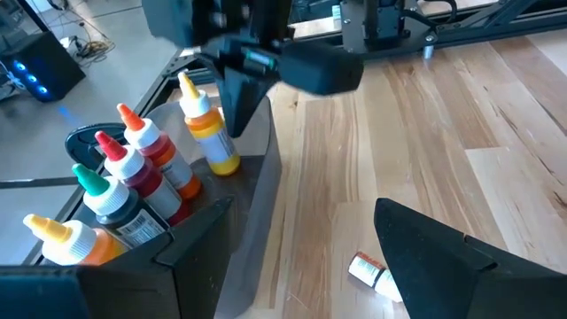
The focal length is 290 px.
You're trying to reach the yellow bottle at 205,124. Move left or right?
left

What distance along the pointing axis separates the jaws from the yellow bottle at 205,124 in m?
0.171 m

